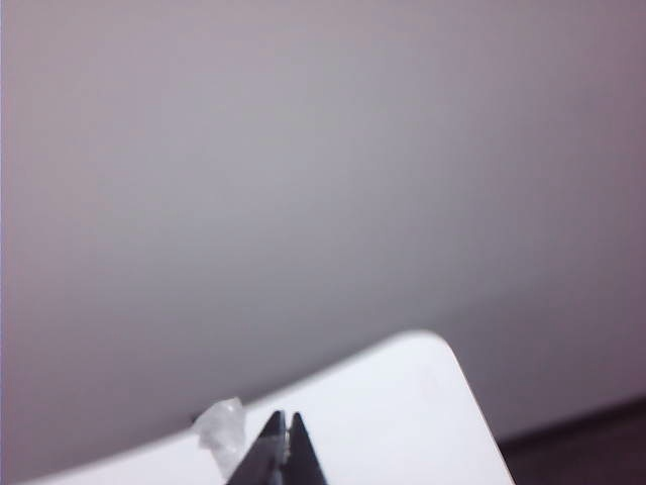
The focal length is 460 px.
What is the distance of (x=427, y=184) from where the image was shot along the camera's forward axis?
0.79 metres

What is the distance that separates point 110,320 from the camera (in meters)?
0.87

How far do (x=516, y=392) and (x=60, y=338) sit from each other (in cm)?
95.4

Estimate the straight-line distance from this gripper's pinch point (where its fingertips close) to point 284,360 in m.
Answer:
0.88

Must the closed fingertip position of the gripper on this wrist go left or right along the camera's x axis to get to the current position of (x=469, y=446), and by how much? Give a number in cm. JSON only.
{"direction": "right", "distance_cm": 12.7}

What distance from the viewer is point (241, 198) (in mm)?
784

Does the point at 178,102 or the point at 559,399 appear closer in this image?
the point at 178,102

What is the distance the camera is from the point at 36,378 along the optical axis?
920 mm

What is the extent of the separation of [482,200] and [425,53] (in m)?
0.27

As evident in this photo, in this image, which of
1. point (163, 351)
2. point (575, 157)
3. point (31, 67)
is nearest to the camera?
point (31, 67)

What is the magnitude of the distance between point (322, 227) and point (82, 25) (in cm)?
47.0

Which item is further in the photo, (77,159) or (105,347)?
(105,347)

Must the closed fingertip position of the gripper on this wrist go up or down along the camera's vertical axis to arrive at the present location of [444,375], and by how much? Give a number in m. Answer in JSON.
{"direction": "down", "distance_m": 0.096}

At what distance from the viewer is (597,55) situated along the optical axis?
712 millimetres

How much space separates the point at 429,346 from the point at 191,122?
19.54 inches

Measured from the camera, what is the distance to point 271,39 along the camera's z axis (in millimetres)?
681

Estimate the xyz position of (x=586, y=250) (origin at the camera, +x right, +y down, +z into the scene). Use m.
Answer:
(0.486, 0.017, 0.869)

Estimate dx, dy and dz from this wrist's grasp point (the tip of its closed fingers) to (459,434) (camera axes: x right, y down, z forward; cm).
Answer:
(12.2, 13.0, 30.2)

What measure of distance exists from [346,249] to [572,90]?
1.475ft

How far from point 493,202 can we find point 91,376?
0.85 m

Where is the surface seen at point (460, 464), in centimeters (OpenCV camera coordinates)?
(10.7, 18.2, 37.6)

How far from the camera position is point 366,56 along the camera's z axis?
2.288 feet

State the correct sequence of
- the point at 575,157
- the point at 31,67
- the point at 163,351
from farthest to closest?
the point at 163,351
the point at 575,157
the point at 31,67

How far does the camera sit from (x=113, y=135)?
723mm

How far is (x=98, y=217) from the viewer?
2.565ft

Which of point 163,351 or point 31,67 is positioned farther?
point 163,351

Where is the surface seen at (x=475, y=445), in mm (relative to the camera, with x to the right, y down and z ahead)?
(122, 170, 384)
